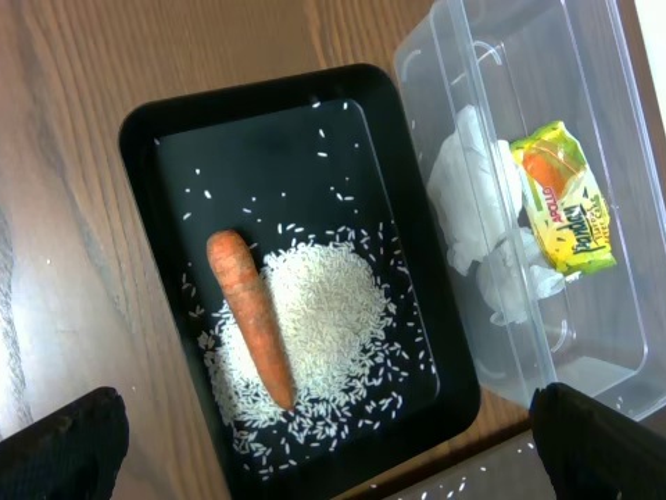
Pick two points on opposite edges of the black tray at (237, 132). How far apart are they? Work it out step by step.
Physical size ≈ 19.4 cm
Edge pixels: (175, 318), (436, 244)
Apparent size = √((436 − 175)² + (318 − 244)²) = 271 px
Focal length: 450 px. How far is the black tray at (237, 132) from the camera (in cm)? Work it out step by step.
Distance = focal length × physical size / apparent size = 450 × 19.4 / 271 = 32.2 cm
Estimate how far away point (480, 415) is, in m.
0.377
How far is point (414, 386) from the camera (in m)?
0.357
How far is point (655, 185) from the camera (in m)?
0.319
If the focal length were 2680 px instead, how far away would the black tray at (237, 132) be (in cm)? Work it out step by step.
Distance = focal length × physical size / apparent size = 2680 × 19.4 / 271 = 191.9 cm
